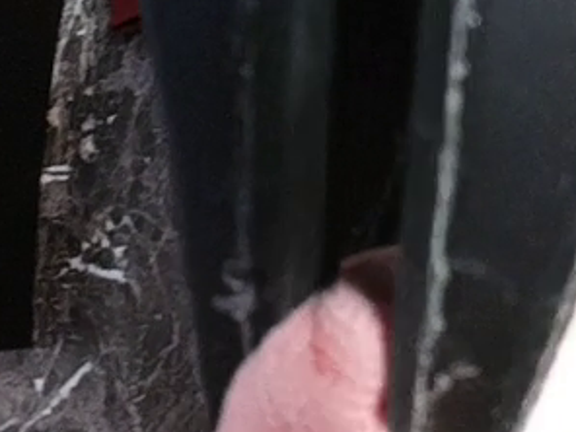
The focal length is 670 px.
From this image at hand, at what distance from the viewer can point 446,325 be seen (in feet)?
0.134

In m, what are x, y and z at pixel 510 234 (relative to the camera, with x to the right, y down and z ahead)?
(0.013, 0.001, 0.036)

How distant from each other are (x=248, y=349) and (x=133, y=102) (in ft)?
1.127

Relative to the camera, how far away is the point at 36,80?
37.4cm

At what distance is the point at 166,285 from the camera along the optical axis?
1.172 feet

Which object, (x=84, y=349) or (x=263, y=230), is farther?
(x=84, y=349)

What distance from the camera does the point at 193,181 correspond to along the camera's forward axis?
4.5 centimetres

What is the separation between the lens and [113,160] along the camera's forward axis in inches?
14.69

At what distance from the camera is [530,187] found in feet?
0.114

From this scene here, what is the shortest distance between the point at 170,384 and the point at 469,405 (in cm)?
32.8

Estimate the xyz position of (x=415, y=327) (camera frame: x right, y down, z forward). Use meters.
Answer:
(0.008, 0.007, 0.042)

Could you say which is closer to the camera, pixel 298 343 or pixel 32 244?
pixel 298 343

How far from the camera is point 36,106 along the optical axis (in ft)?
1.241

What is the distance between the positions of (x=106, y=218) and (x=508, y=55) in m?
0.358

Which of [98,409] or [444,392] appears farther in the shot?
[98,409]

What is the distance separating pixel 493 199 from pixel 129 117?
14.03 inches

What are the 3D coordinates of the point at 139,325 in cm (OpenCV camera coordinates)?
(-8.2, 6.1, 36.0)

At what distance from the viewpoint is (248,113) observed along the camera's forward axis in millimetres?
42

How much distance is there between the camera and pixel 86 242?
374mm
